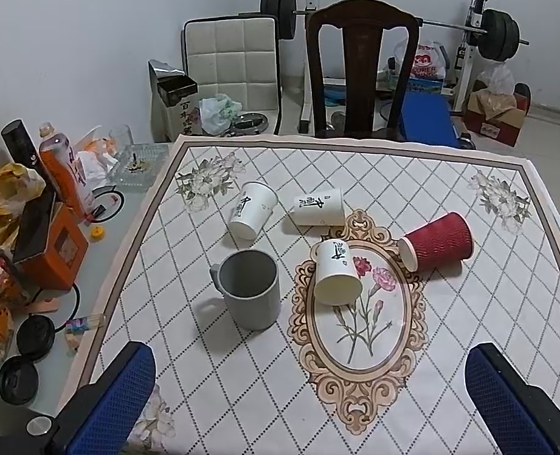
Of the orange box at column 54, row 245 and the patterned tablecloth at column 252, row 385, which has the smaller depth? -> patterned tablecloth
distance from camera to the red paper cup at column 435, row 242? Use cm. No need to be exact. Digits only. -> 58
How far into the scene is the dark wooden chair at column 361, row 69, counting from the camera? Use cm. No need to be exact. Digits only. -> 134
